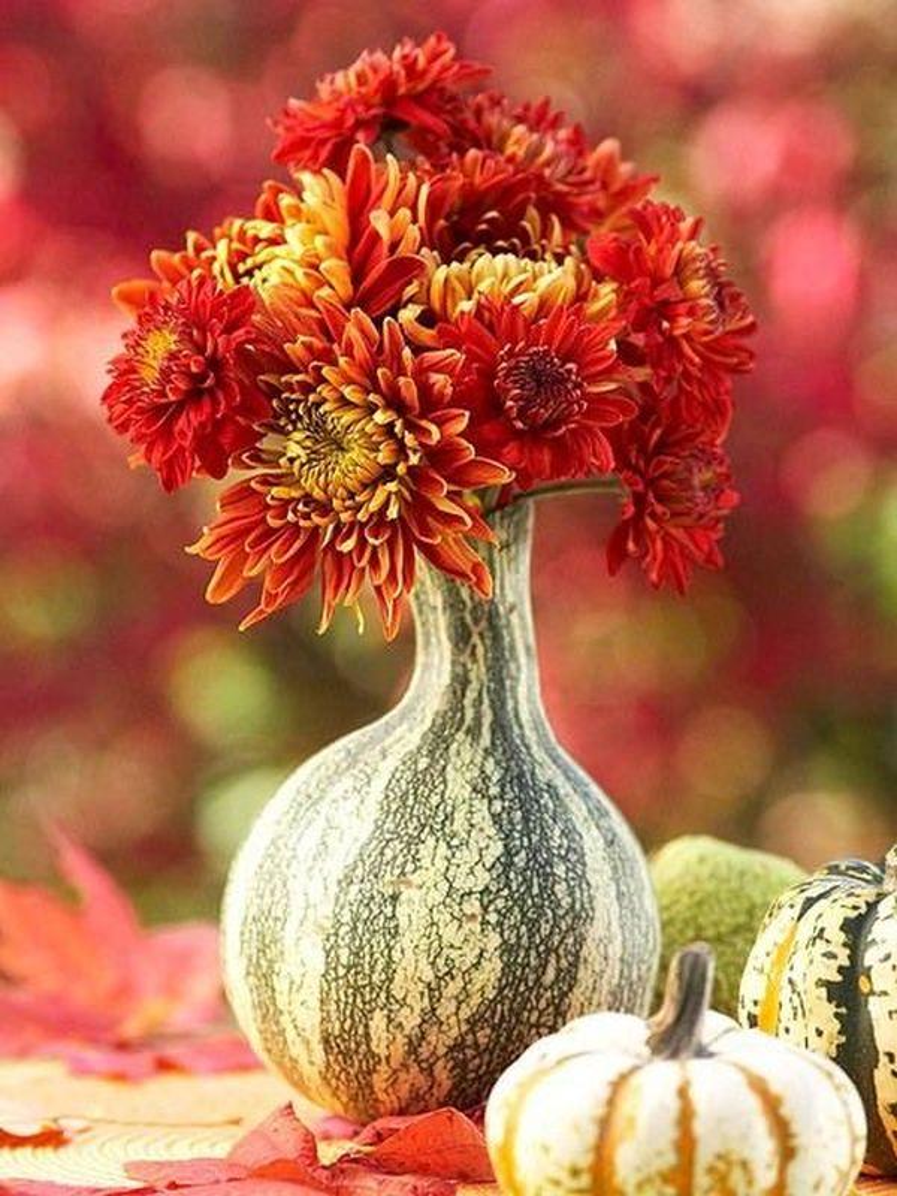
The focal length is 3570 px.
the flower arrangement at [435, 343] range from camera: 1139 mm
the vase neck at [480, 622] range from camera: 1214 mm
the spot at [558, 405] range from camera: 1124 mm
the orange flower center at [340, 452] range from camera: 1122 mm
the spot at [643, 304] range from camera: 1164 mm
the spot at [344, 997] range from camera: 1166 mm
